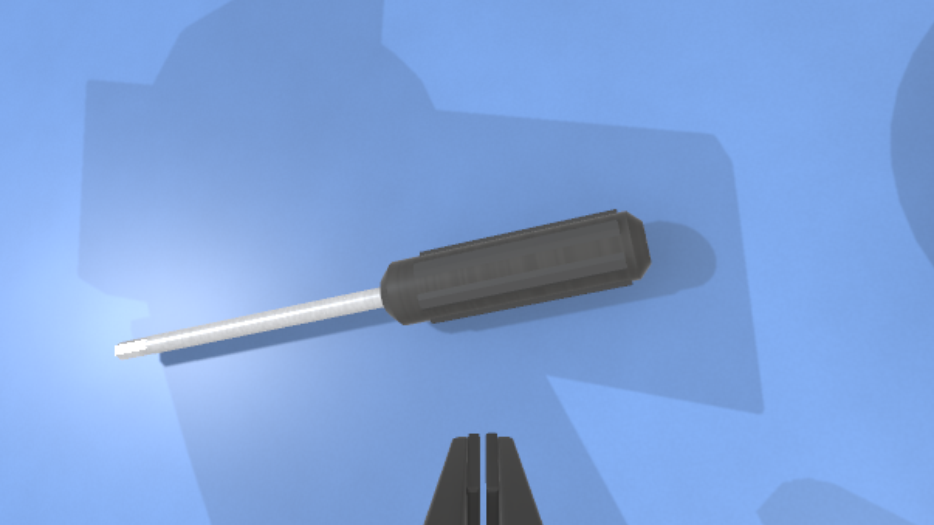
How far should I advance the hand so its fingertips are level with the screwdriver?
46 millimeters

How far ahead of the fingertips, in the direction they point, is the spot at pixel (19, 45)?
146 millimeters

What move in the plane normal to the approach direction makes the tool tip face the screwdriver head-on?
left: 4 millimeters / up: 12 millimeters

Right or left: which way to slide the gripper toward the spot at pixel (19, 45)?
left

